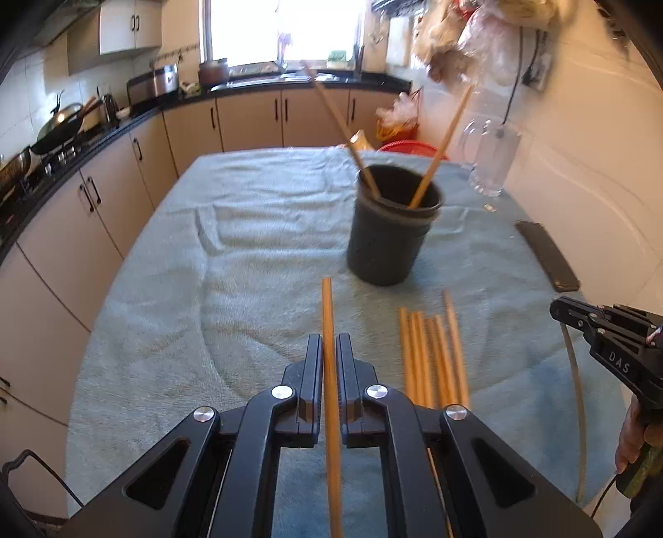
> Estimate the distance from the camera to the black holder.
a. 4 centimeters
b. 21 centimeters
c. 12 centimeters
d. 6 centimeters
b
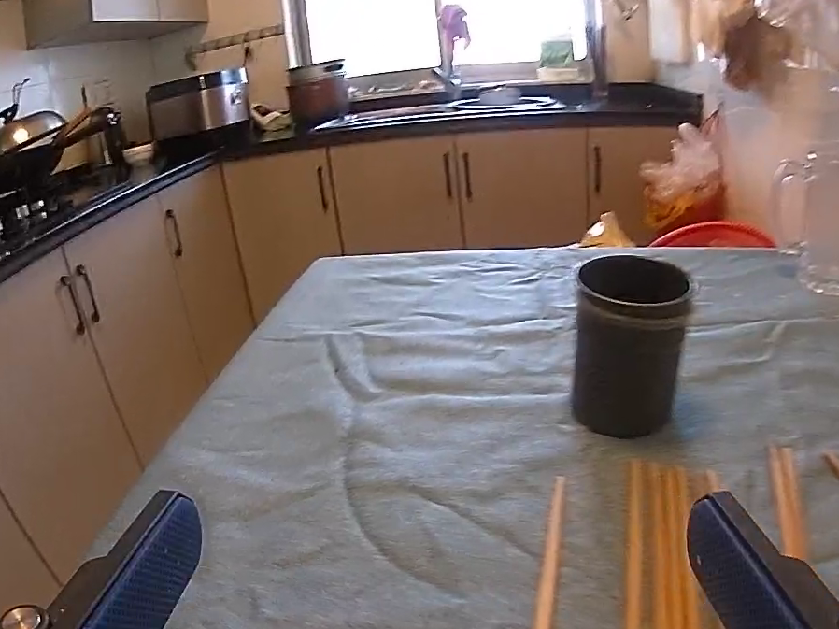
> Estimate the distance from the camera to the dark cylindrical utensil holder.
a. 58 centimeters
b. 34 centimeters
b
